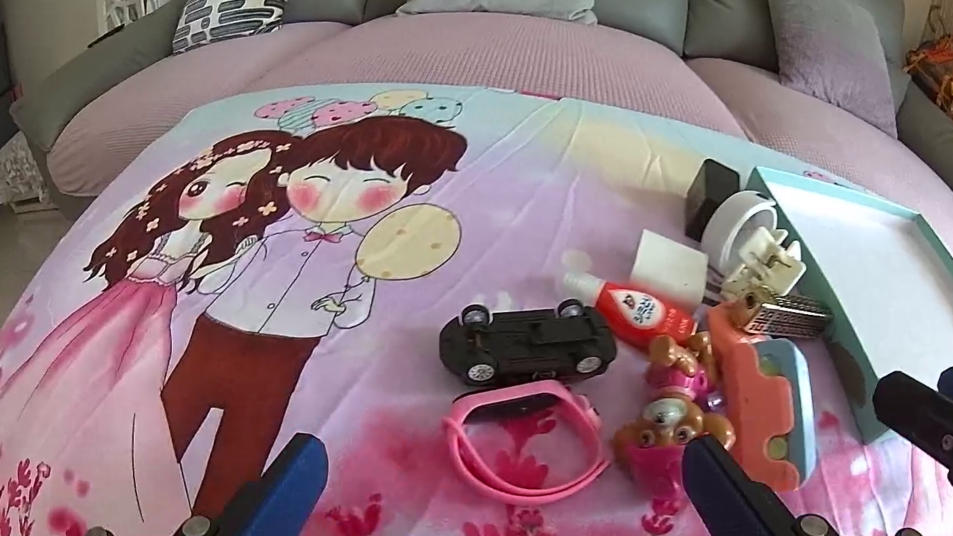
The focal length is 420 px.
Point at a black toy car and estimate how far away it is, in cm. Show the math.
Location: (503, 349)
Edge pixels: (439, 348), (614, 339)
Span in the image = √((614 − 439)² + (348 − 339)²) = 175 px
Actual span ≈ 7.5 cm
Depth = focal length × actual span ÷ span in the image = 420 × 7.5 ÷ 175 = 18.0 cm
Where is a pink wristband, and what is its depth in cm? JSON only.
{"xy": [574, 407], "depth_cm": 16.4}
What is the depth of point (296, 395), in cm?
17.2
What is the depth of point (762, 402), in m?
0.15
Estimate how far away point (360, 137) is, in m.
0.31
